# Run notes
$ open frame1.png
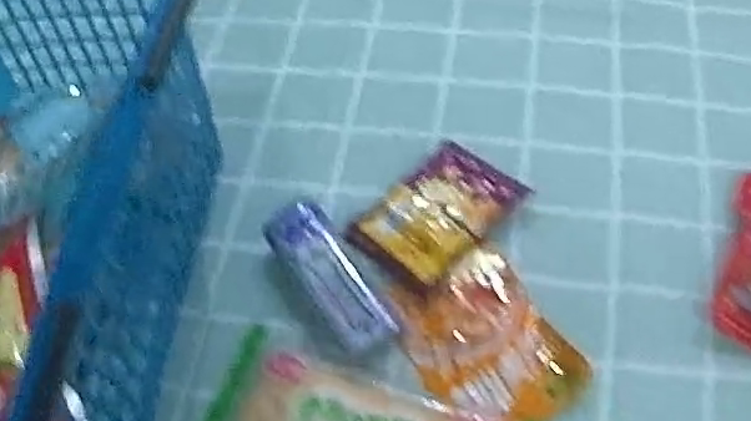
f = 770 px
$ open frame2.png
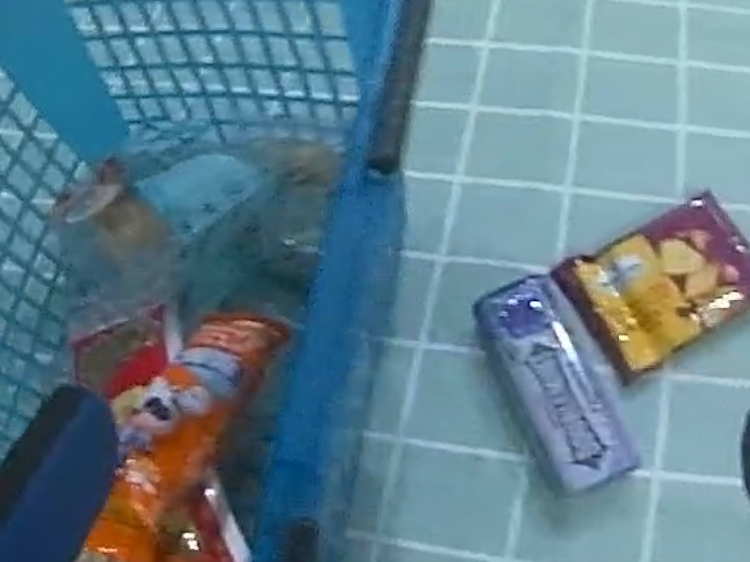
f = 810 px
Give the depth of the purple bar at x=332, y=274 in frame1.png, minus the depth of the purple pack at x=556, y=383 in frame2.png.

2.8 in

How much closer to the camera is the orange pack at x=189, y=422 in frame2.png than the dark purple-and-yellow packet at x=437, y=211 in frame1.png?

5.1 in

